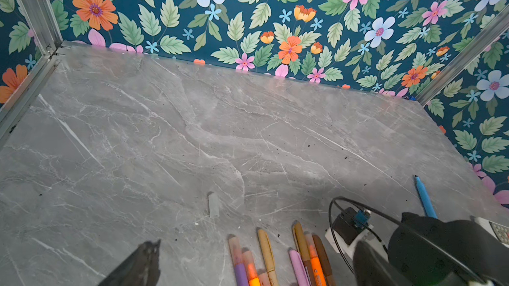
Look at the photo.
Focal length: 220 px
1. If I put my fingers on the right side of the small grey stub at x=213, y=198, from the camera's view, are they between the small grey stub at x=213, y=198 and the brown pen at x=299, y=234?
yes
2. After a left-right flip of the image, is the brown pen at x=299, y=234 to the left or right of the small grey stub at x=213, y=198?
left
